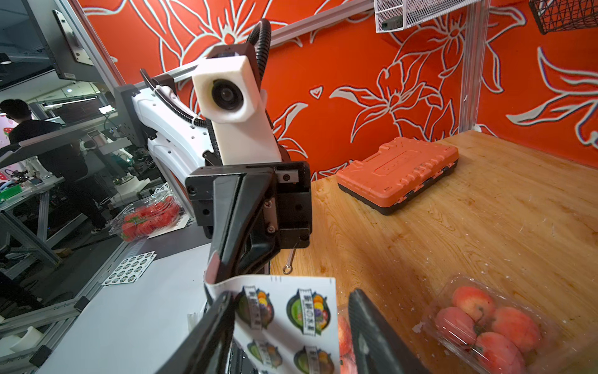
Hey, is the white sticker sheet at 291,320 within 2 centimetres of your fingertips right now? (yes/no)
yes
